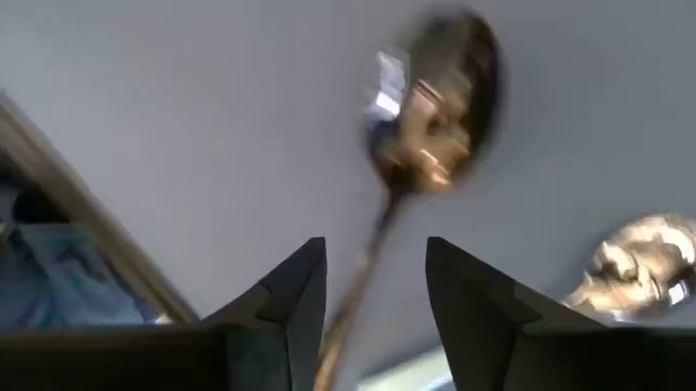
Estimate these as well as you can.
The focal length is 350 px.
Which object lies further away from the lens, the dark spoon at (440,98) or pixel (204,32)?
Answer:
Pixel (204,32).
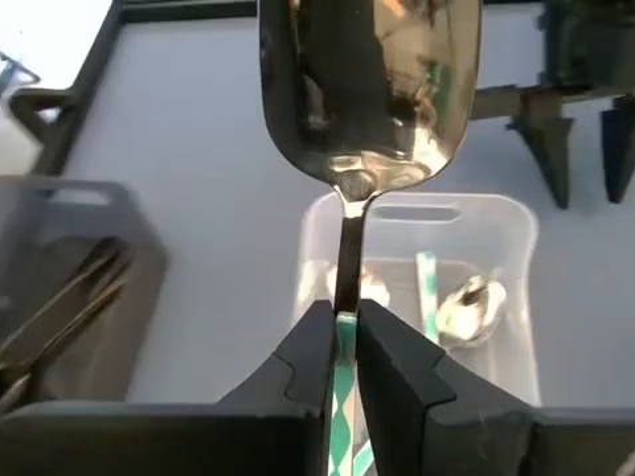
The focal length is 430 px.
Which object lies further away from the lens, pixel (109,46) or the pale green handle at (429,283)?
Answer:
Pixel (109,46).
